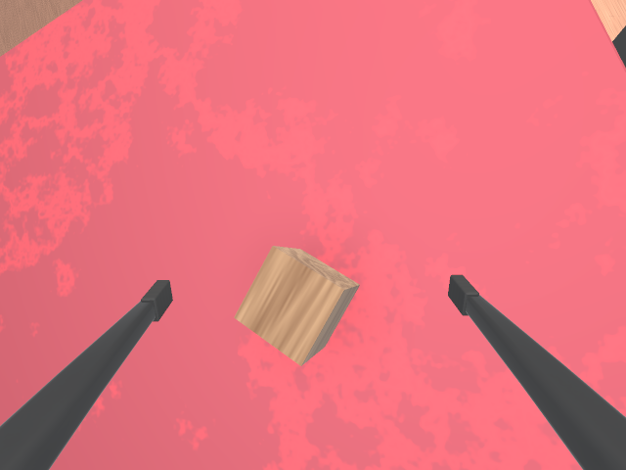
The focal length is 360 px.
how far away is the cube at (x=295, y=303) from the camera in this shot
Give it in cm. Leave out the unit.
16.4
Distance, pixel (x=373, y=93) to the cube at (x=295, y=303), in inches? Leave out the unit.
4.9
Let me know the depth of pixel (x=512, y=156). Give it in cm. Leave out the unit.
17.8
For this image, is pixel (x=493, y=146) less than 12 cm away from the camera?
No.
